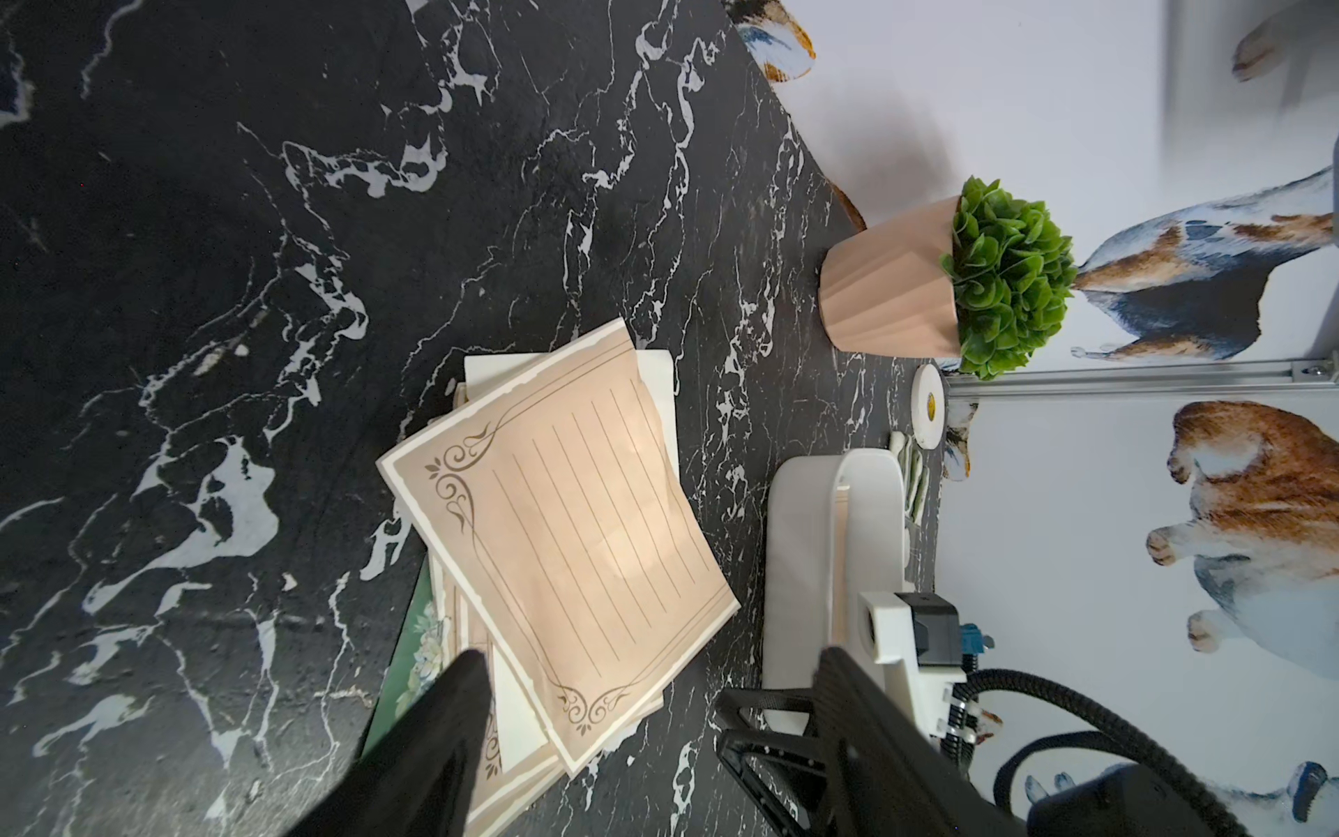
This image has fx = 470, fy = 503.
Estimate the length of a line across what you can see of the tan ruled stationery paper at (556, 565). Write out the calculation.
Real size ≈ 12.5 cm
Opposite edges: (479, 614), (680, 488)
Size in pixels = sqrt((680 - 479)^2 + (614 - 488)^2) = 237 px
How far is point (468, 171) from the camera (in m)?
0.22
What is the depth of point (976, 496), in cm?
79.6
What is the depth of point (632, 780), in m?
0.29
